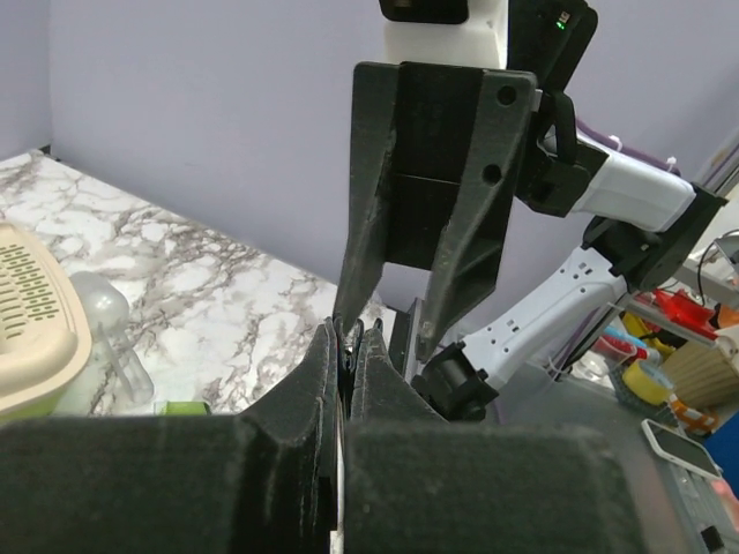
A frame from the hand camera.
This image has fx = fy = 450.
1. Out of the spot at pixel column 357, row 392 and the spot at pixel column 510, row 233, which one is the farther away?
The spot at pixel column 510, row 233.
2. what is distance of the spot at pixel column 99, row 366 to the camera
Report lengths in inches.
20.5 in.
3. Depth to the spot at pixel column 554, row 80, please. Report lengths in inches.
11.0 in.
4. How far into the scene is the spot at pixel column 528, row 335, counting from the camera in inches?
20.7 in.
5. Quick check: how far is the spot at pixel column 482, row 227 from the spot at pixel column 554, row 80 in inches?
5.4 in.
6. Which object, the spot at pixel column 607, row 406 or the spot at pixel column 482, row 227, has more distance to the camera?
The spot at pixel column 607, row 406.
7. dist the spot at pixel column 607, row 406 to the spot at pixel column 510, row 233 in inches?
15.3 in.
